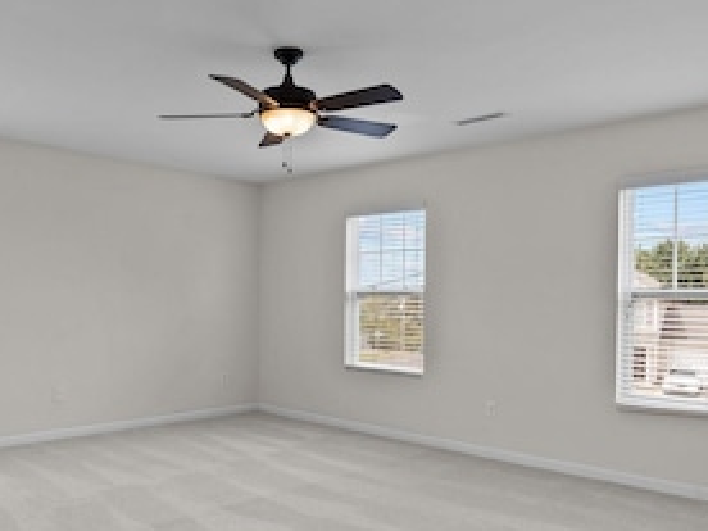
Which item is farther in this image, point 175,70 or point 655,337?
point 655,337

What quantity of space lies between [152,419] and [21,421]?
127 cm

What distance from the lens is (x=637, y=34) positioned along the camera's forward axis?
3554 millimetres

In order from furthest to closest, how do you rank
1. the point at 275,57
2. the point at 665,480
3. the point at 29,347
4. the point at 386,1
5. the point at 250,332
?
1. the point at 250,332
2. the point at 29,347
3. the point at 665,480
4. the point at 275,57
5. the point at 386,1

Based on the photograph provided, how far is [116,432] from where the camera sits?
6416mm

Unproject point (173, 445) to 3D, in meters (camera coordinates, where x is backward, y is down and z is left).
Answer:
(-5.96, 1.51, 1.53)

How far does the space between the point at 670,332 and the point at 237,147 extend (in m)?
3.54

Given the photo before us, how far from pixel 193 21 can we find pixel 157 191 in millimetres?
3732

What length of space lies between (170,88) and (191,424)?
3.66 metres

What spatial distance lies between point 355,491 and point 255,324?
11.0 feet

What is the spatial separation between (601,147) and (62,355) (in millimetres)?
4641

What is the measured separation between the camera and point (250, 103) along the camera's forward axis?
4699 mm

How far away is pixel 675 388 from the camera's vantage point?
494 cm

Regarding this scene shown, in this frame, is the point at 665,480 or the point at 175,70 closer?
the point at 175,70

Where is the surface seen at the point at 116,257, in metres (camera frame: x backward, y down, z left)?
(-6.54, -0.06, 2.19)

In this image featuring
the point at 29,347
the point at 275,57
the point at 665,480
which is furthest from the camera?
the point at 29,347

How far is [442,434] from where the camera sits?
6143mm

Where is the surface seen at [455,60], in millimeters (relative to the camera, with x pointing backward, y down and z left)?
(-3904, -1078, -523)

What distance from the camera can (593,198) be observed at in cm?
534

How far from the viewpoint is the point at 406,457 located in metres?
5.74

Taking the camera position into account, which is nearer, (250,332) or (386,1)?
(386,1)

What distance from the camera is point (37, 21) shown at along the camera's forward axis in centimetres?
334

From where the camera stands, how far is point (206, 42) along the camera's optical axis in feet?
11.8
